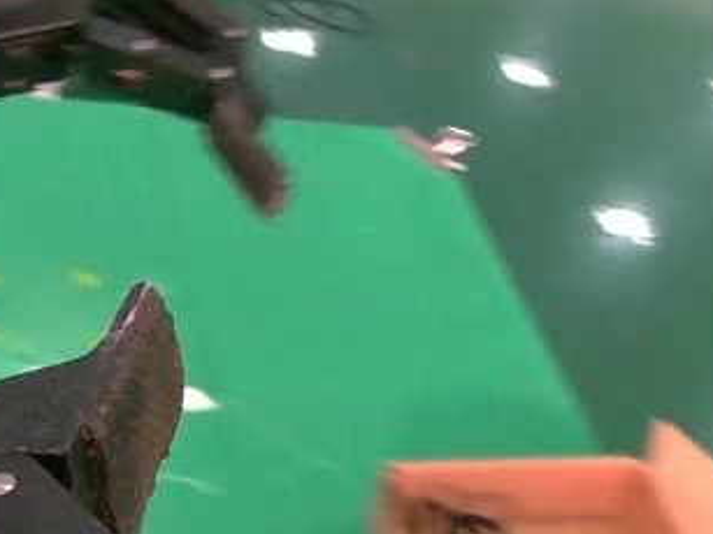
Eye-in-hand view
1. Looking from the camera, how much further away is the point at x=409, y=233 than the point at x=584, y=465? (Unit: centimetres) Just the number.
22.7
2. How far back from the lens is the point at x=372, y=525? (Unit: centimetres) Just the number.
61.6
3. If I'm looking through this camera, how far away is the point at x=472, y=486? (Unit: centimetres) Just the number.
61.7
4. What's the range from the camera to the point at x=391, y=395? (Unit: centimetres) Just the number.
70.3
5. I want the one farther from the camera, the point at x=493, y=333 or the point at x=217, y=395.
point at x=493, y=333
